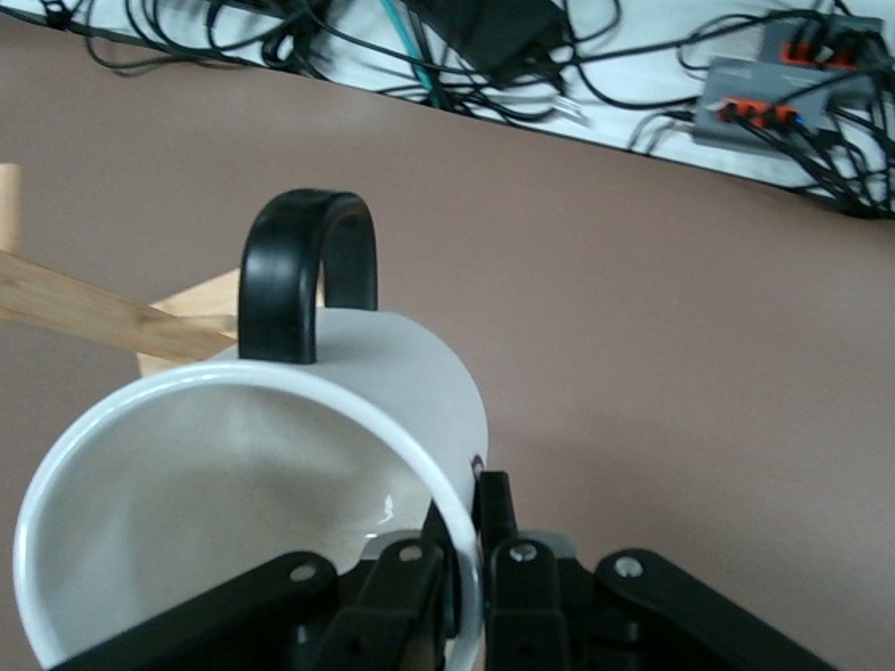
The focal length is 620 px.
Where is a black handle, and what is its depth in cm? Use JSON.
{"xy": [308, 273], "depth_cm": 12.2}
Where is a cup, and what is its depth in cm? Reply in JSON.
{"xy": [239, 498], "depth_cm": 17.8}
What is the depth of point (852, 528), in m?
0.41
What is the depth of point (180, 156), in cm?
56.5
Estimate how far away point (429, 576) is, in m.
0.11
